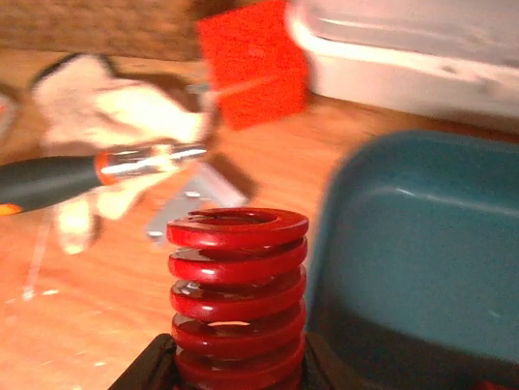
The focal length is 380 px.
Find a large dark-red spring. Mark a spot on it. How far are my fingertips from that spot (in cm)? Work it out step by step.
Where the fingertips would meet: at (241, 351), depth ≈ 9.6 cm
Large dark-red spring: at (237, 295), depth ≈ 7.8 cm
Ahead = object depth - fingertip depth = 7.8 - 9.6 = -1.8 cm
Right of the fingertips ≈ -0.1 cm
Down from the fingertips ≈ -1.8 cm
Straight-line distance = √(ahead² + right² + down²) = √((-1.8)² + (-0.1)² + (-1.8)²) = 2.5 cm
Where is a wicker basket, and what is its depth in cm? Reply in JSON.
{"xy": [140, 24], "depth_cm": 26.1}
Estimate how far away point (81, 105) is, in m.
0.31
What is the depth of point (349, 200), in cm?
26.0
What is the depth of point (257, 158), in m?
0.28
